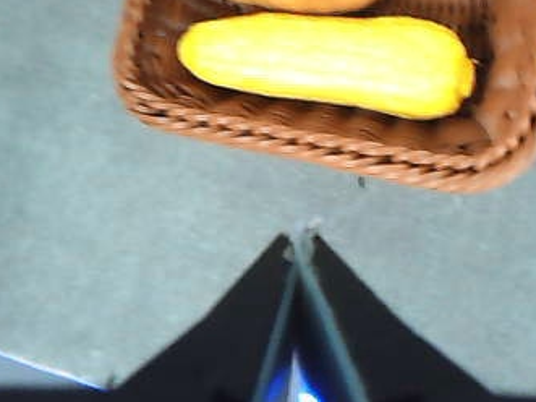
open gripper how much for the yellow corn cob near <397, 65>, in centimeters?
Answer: Approx. 3.6 centimeters
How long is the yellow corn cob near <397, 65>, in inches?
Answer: Approx. 5.1 inches
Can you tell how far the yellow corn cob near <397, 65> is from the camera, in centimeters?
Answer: Approx. 30.1 centimeters
